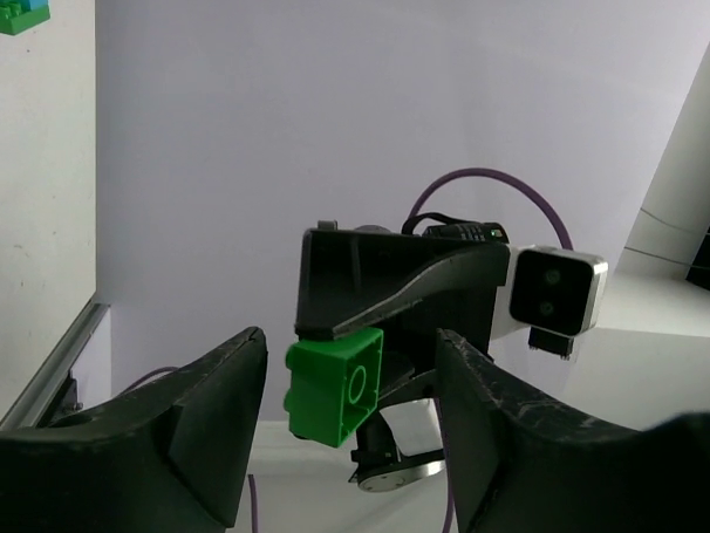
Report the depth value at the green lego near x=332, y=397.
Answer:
6 inches
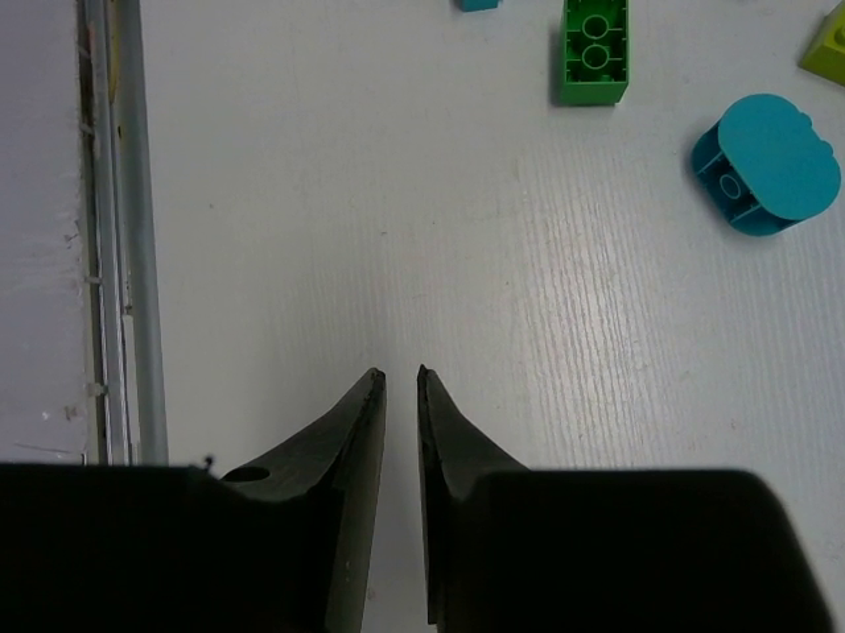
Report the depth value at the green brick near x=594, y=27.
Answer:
10 inches
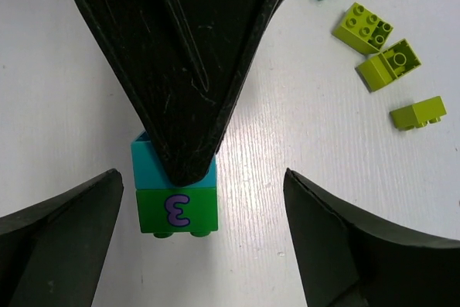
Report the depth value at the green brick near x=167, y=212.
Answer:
5 inches
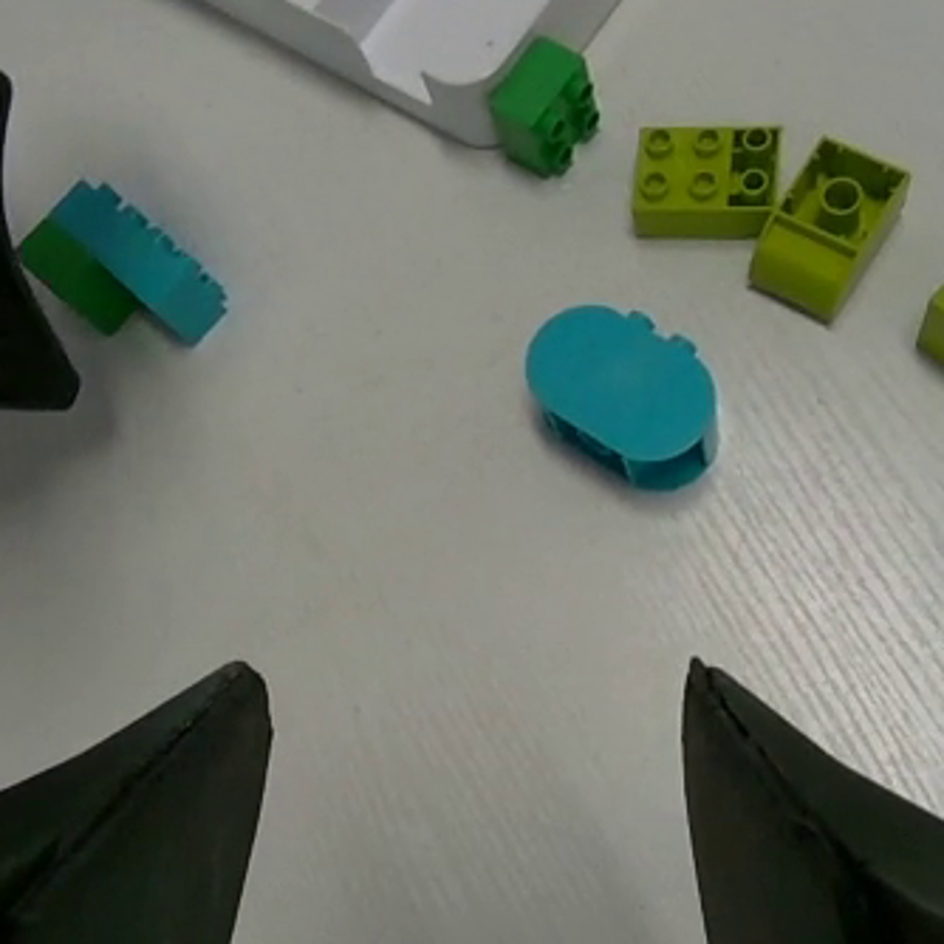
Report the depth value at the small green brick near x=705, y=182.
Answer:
14 inches
